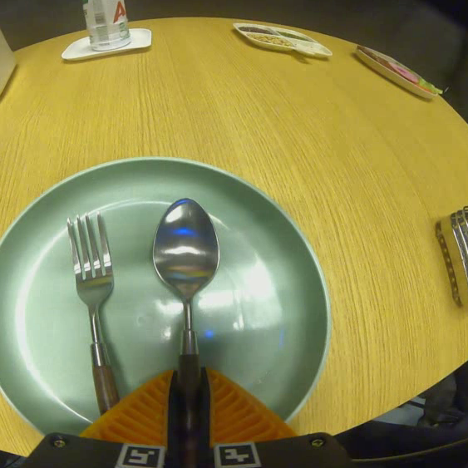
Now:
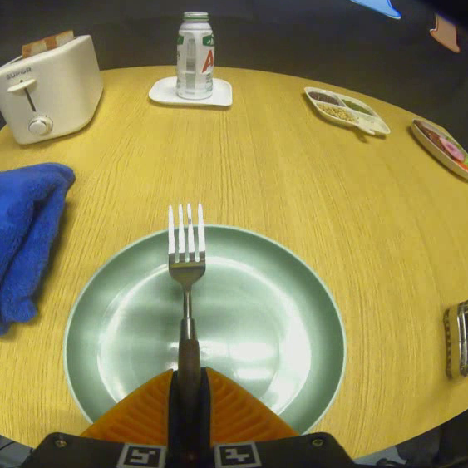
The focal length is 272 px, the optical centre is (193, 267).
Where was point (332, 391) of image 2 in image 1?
[321, 339]
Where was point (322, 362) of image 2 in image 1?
[299, 307]
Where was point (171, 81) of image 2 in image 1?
[85, 40]
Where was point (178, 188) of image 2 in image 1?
[92, 130]
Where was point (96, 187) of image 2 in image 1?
[5, 153]
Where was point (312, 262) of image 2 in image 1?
[263, 182]
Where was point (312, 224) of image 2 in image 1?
[256, 141]
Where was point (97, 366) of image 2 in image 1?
[28, 350]
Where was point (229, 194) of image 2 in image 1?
[150, 125]
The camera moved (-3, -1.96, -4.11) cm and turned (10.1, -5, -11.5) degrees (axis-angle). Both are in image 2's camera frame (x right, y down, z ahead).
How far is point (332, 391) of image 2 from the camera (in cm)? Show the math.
Same point in image 1: (321, 339)
Lens distortion: too large to triangulate
Depth by eye ≈ 15.0 cm
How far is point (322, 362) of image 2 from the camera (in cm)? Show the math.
Same point in image 1: (299, 307)
Lens distortion: too large to triangulate
Depth by eye ≈ 17.0 cm
